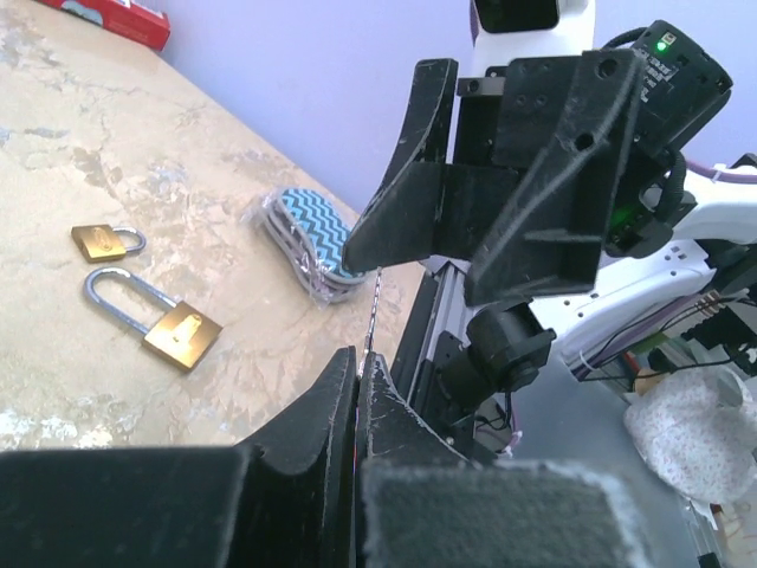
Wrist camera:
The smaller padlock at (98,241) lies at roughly 40.6 centimeters from the camera.
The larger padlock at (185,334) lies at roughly 39.6 centimeters from the camera.
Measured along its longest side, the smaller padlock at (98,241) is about 6.0 centimeters.
